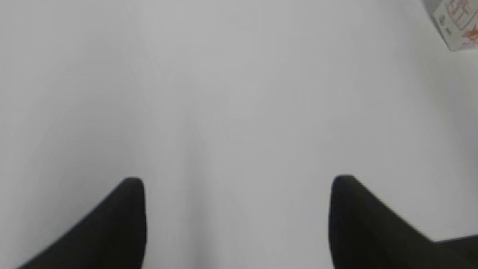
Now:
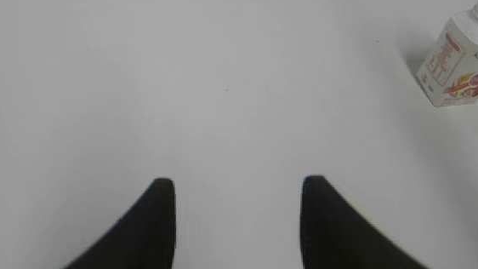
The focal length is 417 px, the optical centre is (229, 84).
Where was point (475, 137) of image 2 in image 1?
out of view
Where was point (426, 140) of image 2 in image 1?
[441, 87]
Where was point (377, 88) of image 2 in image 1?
[391, 32]
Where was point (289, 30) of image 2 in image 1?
out of view
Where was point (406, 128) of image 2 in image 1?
[420, 74]
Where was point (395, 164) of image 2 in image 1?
[407, 111]
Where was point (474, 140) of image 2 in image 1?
out of view
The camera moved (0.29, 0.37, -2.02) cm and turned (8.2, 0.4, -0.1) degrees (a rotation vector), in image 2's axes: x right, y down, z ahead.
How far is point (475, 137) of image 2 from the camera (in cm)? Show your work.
Match in image 1: out of view, so can't triangulate
Depth ≈ 41.0 cm
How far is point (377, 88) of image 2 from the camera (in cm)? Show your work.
Match in image 1: (391, 32)
Lens distortion: small
With the camera's turn undone = (391, 32) rotated by (-8.2, -0.4, 0.1) degrees = (387, 92)
Parallax in x = 387 − 377 = 10 px
Pixels from centre = 387 − 229 = 158 px
Depth = (focal length × move right − pixels from centre × move ahead) / parallax = (417 × 0.29 − 158 × (-2.02)) / 10 = (120.93 − (-319.16)) / 10 = 440.09 / 10 = 44.0 cm
